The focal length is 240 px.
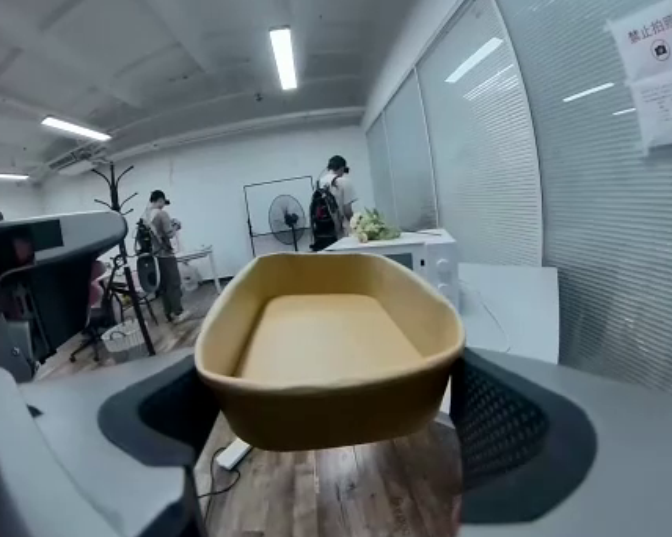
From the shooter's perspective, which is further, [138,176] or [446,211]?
[138,176]

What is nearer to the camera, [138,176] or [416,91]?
[416,91]

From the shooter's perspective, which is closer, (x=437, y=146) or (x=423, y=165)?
(x=437, y=146)

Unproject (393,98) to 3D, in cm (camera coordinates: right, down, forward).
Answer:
(70.8, -203.6, 239.1)

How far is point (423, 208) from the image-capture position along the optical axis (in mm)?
2445

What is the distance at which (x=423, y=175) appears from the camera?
223.6 cm

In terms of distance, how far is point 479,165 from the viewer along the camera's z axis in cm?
139.0

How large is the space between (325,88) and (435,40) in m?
3.059

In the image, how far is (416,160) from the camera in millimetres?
2283

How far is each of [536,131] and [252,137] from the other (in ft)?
14.672

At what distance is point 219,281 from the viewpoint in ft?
14.185

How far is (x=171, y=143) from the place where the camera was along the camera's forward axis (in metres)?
3.513

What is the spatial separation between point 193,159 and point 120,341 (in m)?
3.786

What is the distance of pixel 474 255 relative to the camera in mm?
1706

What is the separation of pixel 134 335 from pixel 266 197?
10.723 ft

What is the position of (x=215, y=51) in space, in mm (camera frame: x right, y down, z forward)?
(-1834, -3243, 2472)

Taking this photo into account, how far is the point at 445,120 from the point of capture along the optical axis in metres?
1.601

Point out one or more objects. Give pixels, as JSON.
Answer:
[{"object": "container", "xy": [330, 354]}]
